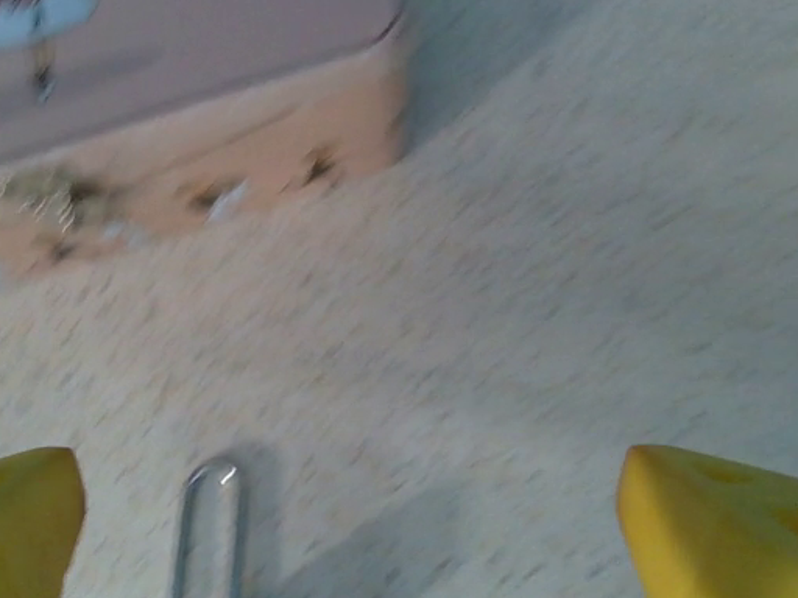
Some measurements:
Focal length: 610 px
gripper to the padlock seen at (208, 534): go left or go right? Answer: Easy: left.
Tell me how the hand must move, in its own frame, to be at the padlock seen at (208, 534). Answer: You'd move 4.9 cm left, 11.6 cm down and 8.3 cm forward.
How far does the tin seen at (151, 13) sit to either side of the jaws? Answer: It's 5.9 cm left.
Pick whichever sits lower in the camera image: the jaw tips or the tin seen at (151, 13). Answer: The jaw tips are lower in the camera image.
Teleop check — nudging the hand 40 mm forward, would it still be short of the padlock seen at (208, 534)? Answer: yes
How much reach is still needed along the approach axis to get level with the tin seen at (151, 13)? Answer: Approx. 12.7 cm.
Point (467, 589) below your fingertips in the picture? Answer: Yes.
